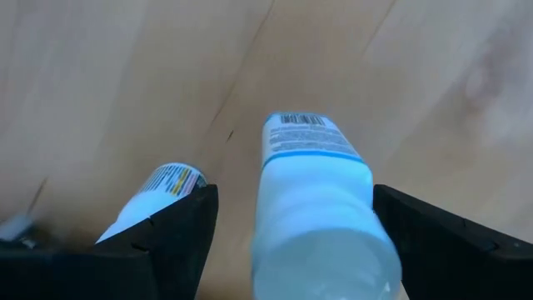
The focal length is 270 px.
Operator: If the items were numbered upward starting from the bottom of the picture, which of the blue-banded label seen at column 301, row 133 or the white bottle seen at column 325, row 257 gets the larger number?
Robot: The blue-banded label.
Operator: To bring the camera into contact with one of the blue-banded label seen at column 301, row 133 or the white bottle seen at column 325, row 257, which needs more travel?
Robot: The blue-banded label.
Operator: Would the white bottle seen at column 325, row 257 need a longer hook than the blue-banded label seen at column 301, row 133 to pull it in to the camera?
Robot: No.
Operator: If a printer prints this photo starting from its bottom edge, which of the white bottle seen at column 325, row 257 or the blue-banded label seen at column 301, row 133 gets printed first?
Robot: The white bottle.
